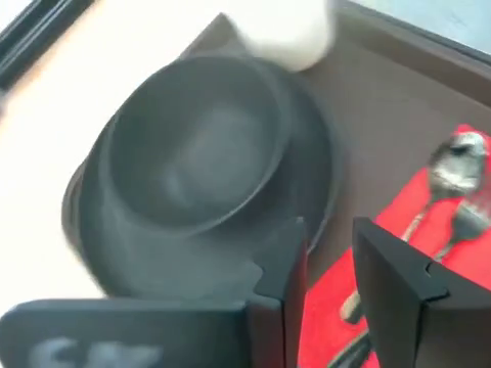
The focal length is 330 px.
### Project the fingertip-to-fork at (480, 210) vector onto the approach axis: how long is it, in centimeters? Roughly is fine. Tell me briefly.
The fork at (480, 210): 13 cm.

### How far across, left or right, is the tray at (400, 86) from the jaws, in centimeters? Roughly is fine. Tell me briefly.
That's 8 cm right.

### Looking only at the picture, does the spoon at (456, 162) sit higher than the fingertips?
Yes.

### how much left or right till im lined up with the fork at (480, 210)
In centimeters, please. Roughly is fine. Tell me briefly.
Something like 13 cm right.

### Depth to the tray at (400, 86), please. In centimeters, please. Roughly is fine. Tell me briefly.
Somewhere near 30 cm.

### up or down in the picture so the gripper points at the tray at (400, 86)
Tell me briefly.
Direction: up.

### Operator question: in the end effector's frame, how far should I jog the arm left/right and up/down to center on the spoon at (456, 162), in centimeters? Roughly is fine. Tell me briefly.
It's 12 cm right and 2 cm down.

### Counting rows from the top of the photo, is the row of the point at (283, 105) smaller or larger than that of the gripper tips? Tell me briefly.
The row number is smaller for the point at (283, 105).

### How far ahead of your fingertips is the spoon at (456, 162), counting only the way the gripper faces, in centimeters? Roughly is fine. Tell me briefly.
16 cm from the fingertips.

